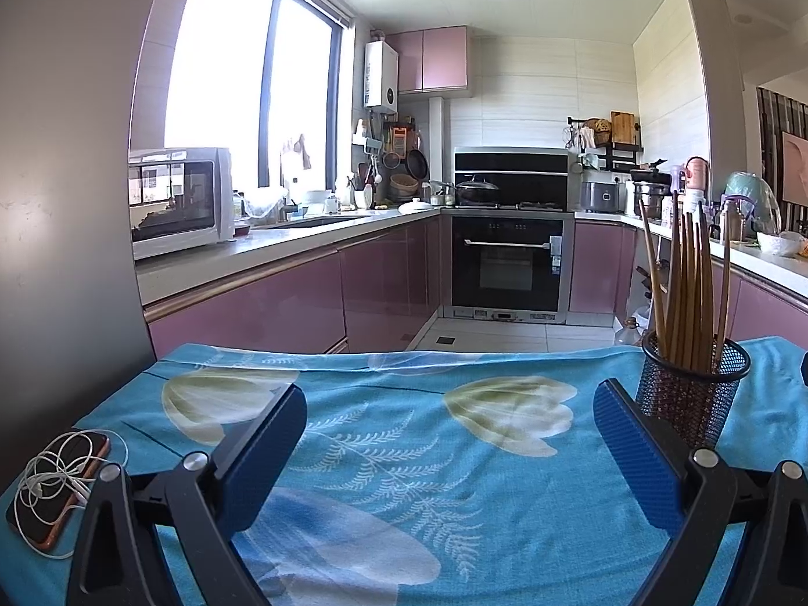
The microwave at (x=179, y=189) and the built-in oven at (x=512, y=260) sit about 204.9 centimetres from each other.
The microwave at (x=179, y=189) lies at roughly 63.6 centimetres from the camera.
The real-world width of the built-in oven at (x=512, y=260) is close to 83.3 centimetres.
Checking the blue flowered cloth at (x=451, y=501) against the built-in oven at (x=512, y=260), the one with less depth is the blue flowered cloth.
